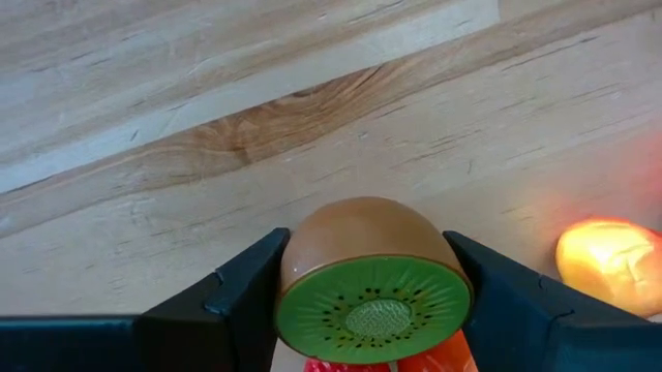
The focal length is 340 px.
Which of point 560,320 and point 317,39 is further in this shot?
point 317,39

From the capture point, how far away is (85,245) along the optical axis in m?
0.100

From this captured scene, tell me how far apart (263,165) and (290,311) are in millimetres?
42

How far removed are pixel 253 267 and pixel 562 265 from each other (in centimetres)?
10.1

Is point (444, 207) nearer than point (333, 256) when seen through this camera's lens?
No

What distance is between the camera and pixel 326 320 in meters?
0.081

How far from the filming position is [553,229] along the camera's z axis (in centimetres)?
11.5

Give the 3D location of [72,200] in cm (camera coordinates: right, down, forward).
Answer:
(-7.5, 0.4, 9.5)

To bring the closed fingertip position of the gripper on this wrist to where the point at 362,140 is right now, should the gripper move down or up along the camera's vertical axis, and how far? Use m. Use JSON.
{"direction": "up", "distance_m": 0.033}

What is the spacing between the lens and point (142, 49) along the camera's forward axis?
0.275 feet

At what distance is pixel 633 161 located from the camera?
10.9cm

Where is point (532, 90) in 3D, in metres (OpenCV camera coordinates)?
(0.058, -0.029, 0.097)

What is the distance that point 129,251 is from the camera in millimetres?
102

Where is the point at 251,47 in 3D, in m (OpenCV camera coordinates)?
(-0.021, -0.037, 0.086)

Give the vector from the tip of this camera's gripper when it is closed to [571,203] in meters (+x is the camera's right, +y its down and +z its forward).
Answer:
(0.070, -0.014, 0.002)

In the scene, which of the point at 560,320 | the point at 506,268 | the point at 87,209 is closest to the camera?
the point at 560,320

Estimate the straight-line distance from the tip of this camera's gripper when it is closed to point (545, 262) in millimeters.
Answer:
67

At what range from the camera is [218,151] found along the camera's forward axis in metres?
0.094

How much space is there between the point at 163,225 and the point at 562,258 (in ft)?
0.422

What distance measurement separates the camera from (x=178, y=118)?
9.0 cm

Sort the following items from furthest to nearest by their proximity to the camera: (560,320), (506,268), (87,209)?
(87,209) → (506,268) → (560,320)

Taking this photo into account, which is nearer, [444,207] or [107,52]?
[107,52]

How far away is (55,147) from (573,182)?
0.512ft

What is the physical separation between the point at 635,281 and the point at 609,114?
5.0cm

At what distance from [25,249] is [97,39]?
0.219ft

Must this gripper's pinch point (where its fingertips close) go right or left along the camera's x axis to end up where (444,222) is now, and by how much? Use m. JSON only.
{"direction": "right", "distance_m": 0.026}

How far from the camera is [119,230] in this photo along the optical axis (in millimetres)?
100
